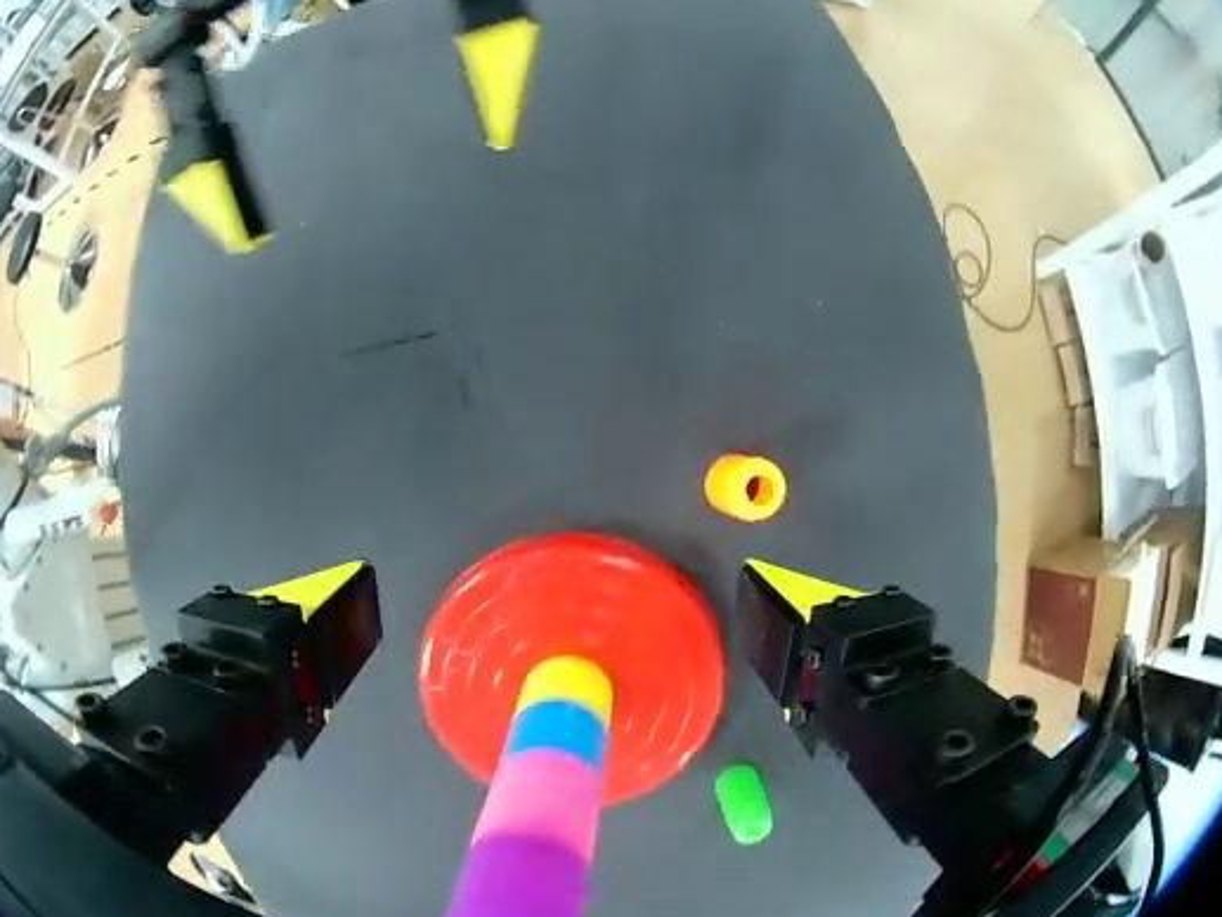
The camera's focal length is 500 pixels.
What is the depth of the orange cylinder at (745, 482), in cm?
22.4
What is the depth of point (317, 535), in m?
0.278
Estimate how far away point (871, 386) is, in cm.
25.5
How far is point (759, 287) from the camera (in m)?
0.270
